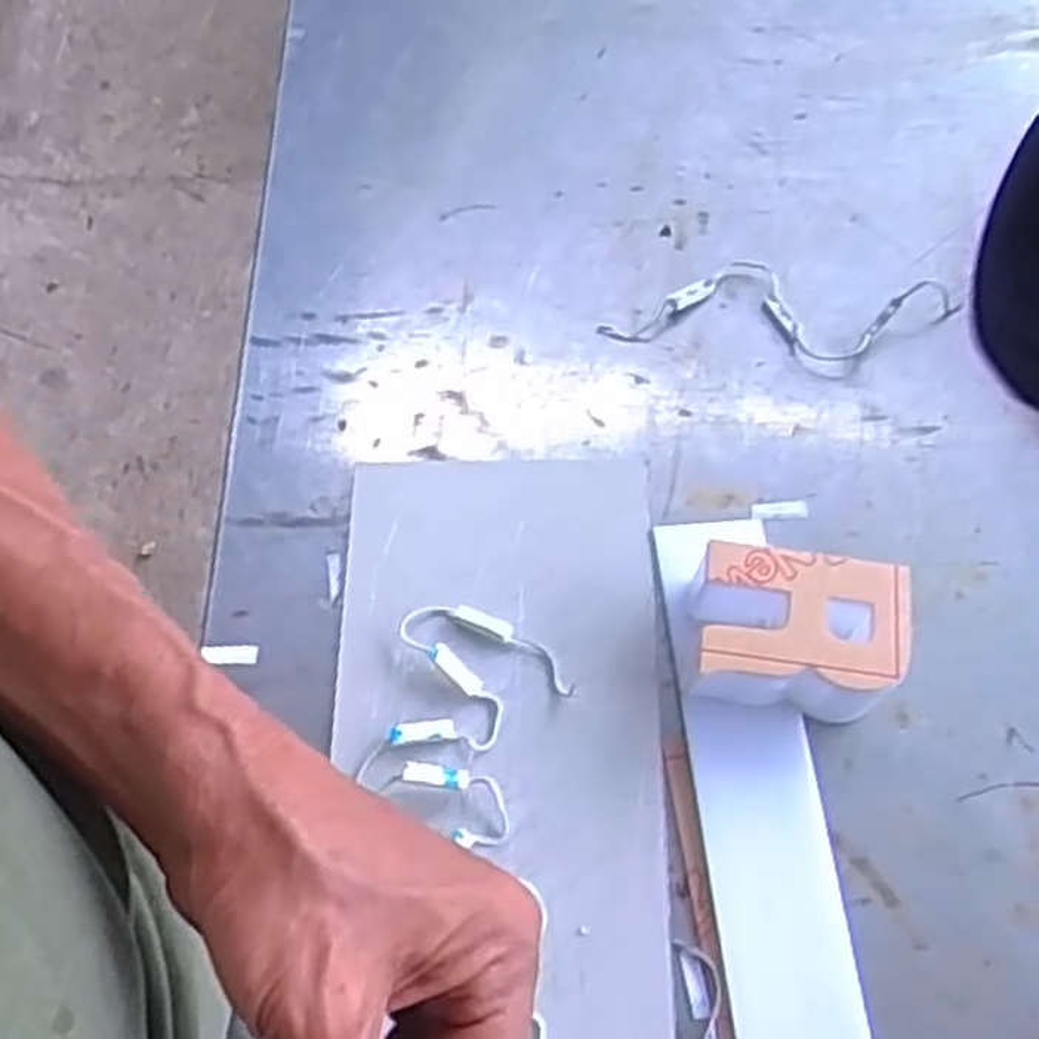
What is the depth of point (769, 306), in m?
0.542
